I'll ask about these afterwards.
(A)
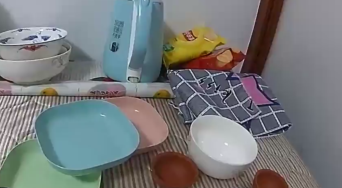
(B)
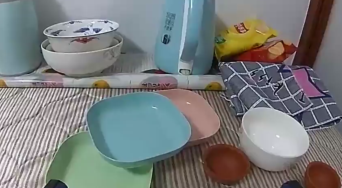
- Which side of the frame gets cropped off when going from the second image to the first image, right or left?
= left
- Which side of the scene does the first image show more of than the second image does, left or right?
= right
